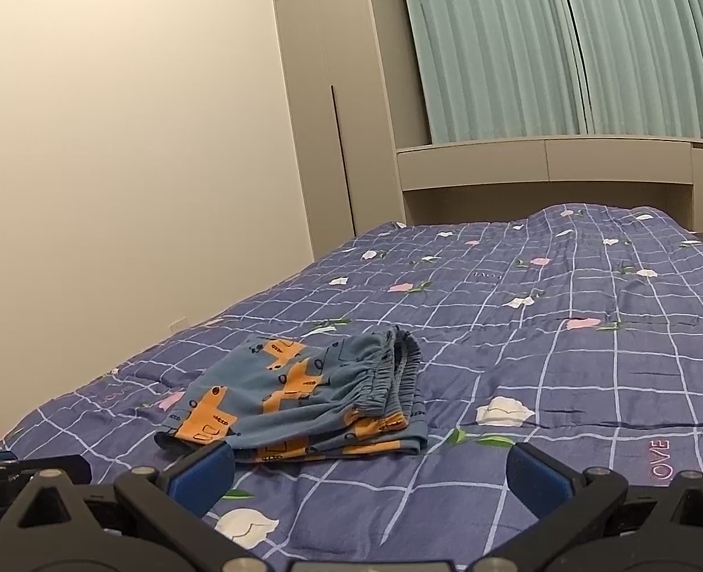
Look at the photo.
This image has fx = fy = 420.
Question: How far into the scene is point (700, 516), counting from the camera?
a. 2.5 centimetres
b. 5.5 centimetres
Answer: b. 5.5 centimetres

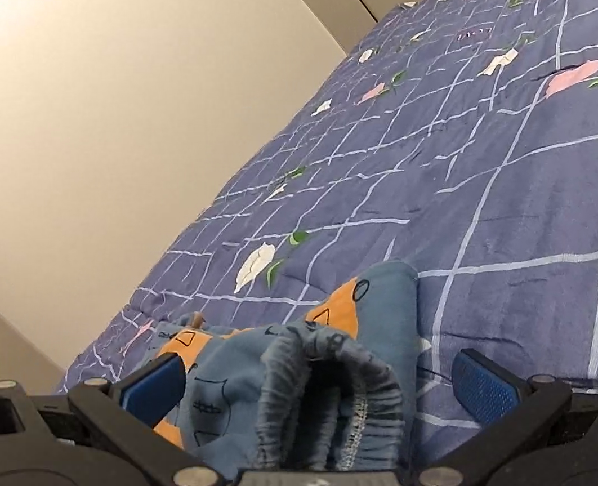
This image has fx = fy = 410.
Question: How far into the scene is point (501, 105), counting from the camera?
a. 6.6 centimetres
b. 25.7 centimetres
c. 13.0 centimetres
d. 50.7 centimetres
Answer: b. 25.7 centimetres

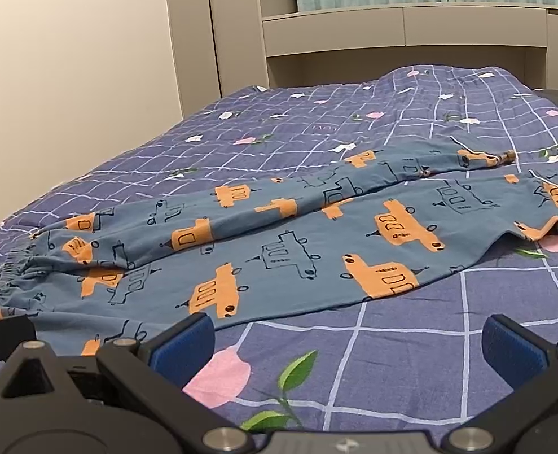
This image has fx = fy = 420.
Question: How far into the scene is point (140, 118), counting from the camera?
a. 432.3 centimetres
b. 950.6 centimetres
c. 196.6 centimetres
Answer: c. 196.6 centimetres

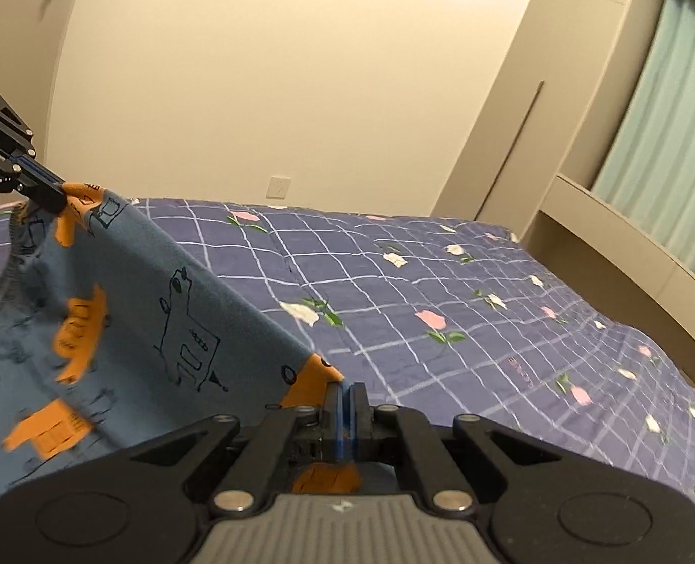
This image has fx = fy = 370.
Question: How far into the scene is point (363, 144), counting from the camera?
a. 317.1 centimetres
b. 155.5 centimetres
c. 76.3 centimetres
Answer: b. 155.5 centimetres

